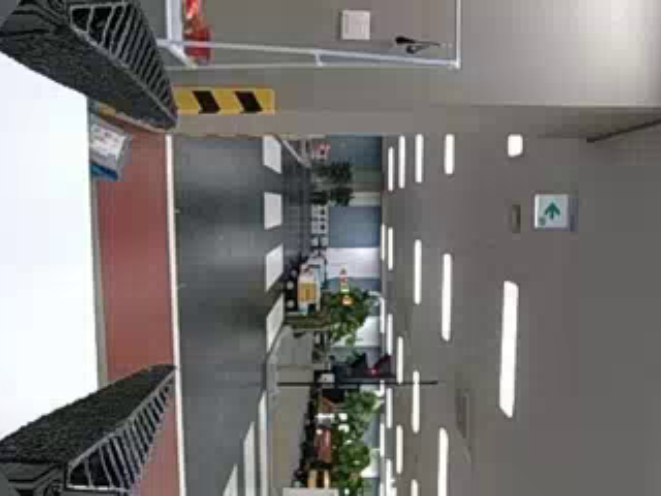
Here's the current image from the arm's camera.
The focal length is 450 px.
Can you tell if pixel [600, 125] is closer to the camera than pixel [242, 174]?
yep
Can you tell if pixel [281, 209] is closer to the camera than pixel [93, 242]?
nope
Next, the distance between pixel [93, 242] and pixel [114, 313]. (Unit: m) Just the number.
0.40
